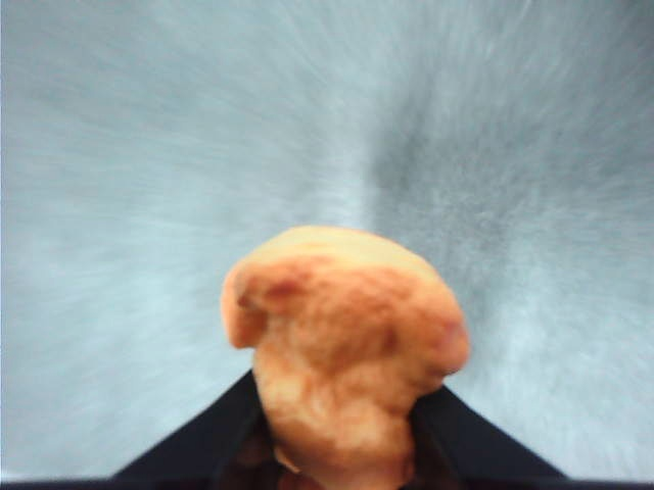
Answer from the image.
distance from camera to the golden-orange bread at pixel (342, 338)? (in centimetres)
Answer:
7.9
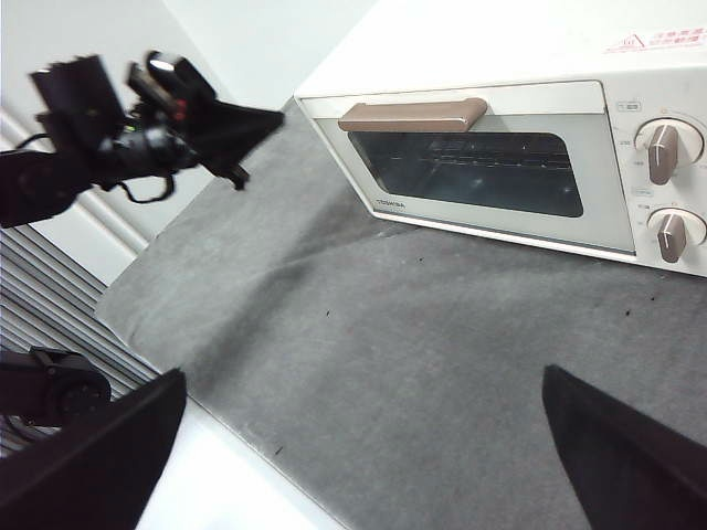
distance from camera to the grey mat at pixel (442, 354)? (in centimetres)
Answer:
46.0
